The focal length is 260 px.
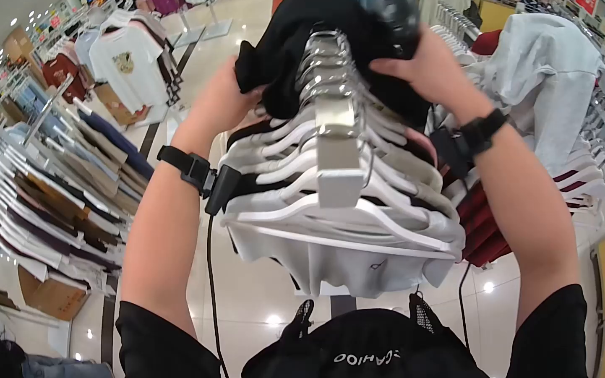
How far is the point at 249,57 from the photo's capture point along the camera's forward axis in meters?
0.327

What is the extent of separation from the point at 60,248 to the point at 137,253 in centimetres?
73.8

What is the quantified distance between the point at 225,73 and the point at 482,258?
0.991 meters

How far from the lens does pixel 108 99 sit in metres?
1.946

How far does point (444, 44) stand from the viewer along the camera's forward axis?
0.787 ft

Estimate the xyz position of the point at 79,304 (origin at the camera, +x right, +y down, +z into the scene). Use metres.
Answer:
(-1.592, 0.888, 1.206)

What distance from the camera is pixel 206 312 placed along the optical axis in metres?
1.335

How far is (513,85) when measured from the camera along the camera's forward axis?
254mm

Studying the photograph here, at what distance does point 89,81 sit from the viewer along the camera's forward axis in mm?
1624

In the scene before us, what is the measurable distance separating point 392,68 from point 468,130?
0.396 ft

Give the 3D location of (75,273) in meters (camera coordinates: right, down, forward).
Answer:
(-0.853, 0.345, 0.655)

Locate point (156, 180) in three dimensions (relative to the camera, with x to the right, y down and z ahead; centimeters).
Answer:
(-17.4, -0.8, 27.4)

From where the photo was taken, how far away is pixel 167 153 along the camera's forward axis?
0.293m

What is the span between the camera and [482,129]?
0.226 metres

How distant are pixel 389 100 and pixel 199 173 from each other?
0.959ft

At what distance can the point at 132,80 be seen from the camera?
1220mm
